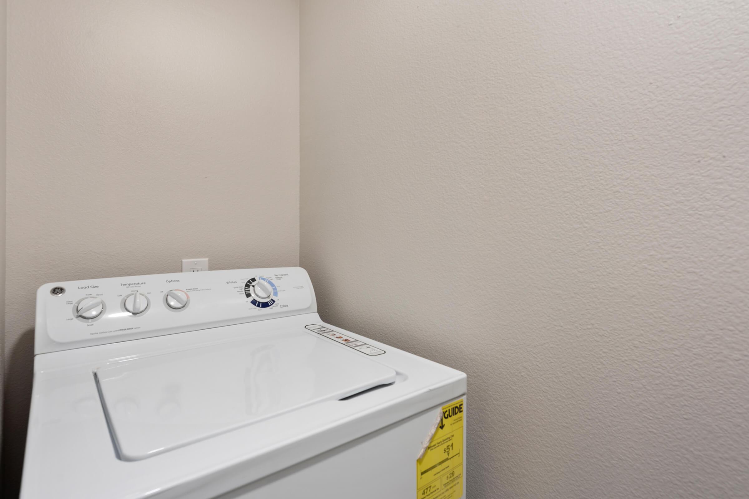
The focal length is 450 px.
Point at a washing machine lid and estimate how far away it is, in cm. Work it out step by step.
Pixel: (225, 387)
Edge pixels: (105, 412), (389, 367)
Size in the image = √((389 - 105)² + (412 - 367)²) = 288 px
True size ≈ 47.1 cm
Distance from the camera = focal length · true size / size in the image = 450 · 47.1 / 288 = 73.6 cm
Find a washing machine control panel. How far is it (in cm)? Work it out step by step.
Pixel: (165, 305)
Edge pixels: (37, 319), (311, 287)
Size in the image = √((311 - 37)² + (319 - 287)²) = 276 px
True size ≈ 60.3 cm
Distance from the camera = focal length · true size / size in the image = 450 · 60.3 / 276 = 98.3 cm
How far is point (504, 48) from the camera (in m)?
0.818
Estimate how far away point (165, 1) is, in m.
1.160
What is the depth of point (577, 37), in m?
0.722
